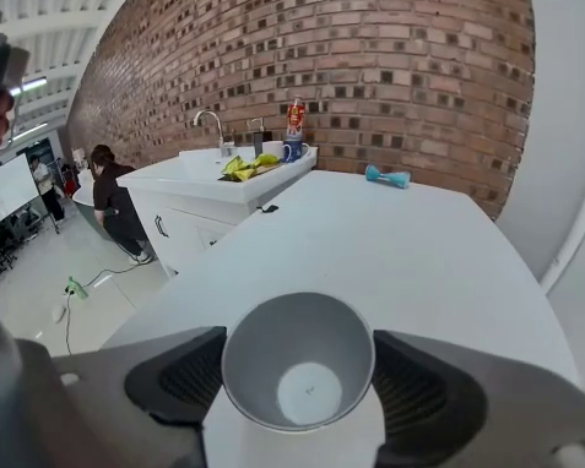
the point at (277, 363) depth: 3.8 in
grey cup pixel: (299, 363)
